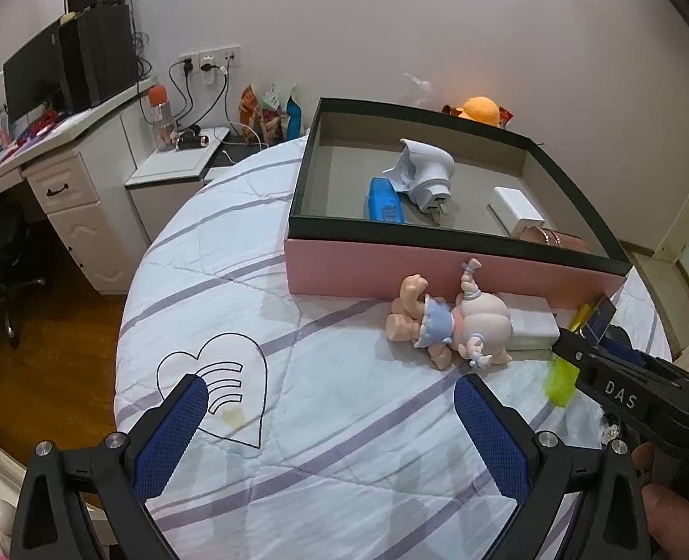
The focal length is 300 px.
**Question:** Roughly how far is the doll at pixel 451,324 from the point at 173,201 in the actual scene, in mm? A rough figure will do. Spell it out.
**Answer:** nine hundred ninety-eight millimetres

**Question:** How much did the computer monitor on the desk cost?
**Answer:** I can't tell from the photo how much the monitor cost.

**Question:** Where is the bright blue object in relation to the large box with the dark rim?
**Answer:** The bright blue object is inside the large box with the dark rim.

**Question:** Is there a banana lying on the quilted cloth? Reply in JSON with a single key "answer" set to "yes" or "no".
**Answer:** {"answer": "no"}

